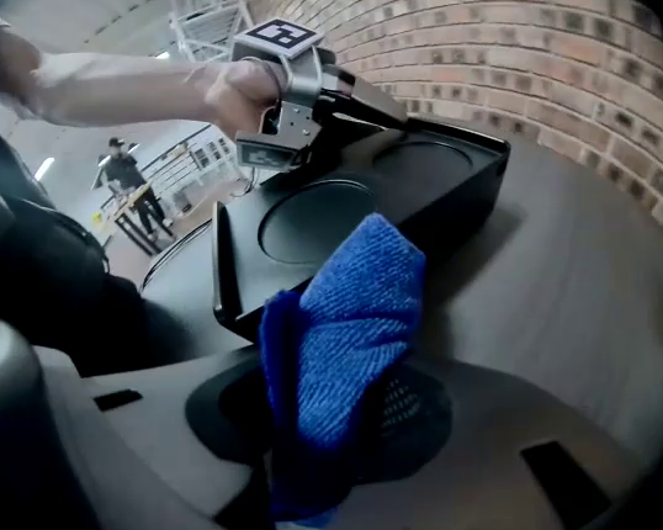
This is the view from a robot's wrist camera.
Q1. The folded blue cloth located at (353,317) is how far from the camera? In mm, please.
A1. Approximately 79 mm.

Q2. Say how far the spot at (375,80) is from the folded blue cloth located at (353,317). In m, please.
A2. Approximately 0.967 m.

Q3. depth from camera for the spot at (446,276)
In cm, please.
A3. Approximately 14.8 cm.

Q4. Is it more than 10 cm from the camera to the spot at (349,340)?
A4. No.

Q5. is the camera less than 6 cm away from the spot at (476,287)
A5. No.

